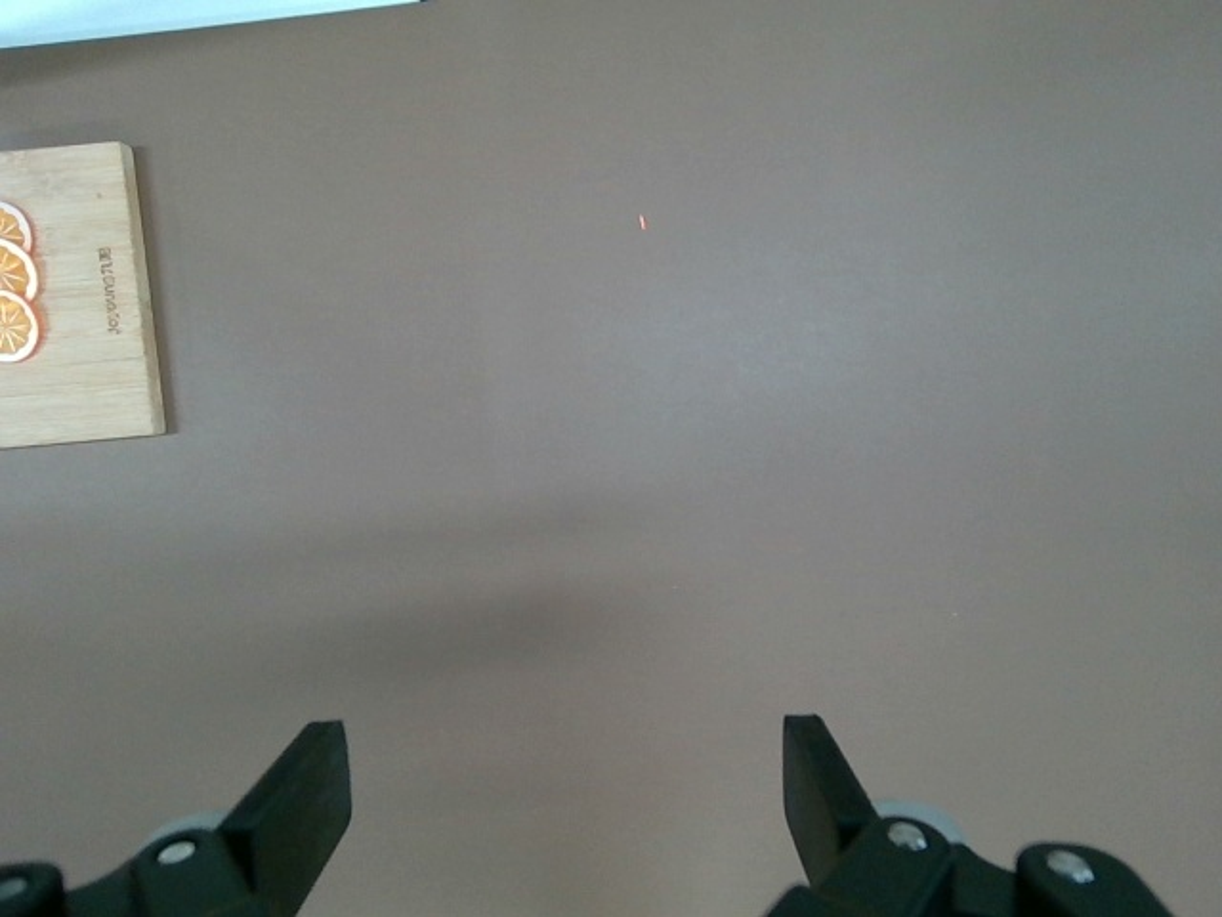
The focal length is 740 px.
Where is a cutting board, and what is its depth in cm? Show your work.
Position in the image: (86, 386)
Edges: (58, 148), (83, 440)
Apparent span = √((83 - 58)² + (440 - 148)²) = 293 px
Physical span ≈ 23.5 cm
Depth = focal length × physical span / apparent span = 740 × 23.5 / 293 = 59.4 cm
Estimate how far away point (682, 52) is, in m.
0.59
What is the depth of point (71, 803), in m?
0.65
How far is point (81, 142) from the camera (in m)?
0.61
